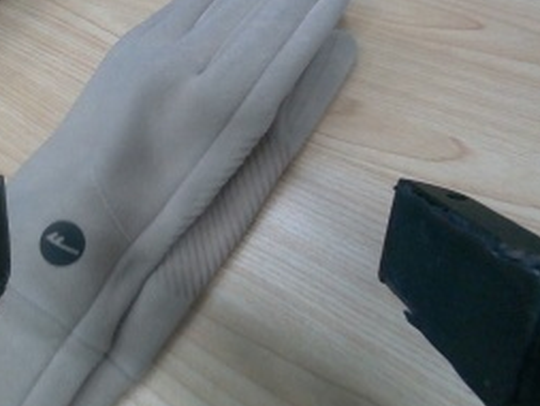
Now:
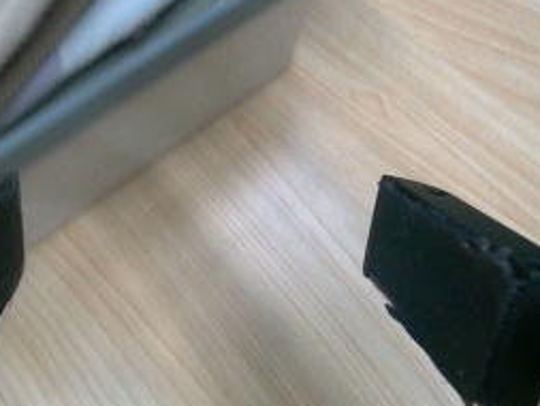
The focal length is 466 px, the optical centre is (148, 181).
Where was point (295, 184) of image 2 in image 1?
[73, 8]
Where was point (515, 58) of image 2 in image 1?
out of view
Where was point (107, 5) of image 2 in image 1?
out of view
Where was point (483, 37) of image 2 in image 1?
out of view
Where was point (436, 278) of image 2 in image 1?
on the gripper
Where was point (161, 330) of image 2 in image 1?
out of view
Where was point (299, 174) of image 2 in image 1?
[76, 1]
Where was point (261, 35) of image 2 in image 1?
out of view
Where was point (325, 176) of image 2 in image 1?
out of view
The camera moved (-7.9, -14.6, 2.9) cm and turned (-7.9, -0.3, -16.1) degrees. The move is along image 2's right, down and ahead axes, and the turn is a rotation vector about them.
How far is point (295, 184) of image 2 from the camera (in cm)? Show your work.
Same point in image 1: (73, 8)
Lens distortion: small
Without the rotation = (73, 8) rotated by (7.9, 0.3, 16.1) degrees = (134, -84)
Shift in y = -84 - 184 = -268 px
Pixels from centre = -84 - 181 = -265 px
Depth = (focal length · move down - pixels from centre · move ahead) / shift = (466 · (-14.6) - (-265) · 2.9) / (-268) = (-6803.6 - (-768.5)) / (-268) = -6035.1 / (-268) = 22.5 cm
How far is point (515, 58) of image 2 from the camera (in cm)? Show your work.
Same point in image 1: out of view, so can't triangulate
Estimated depth ≈ 24.0 cm
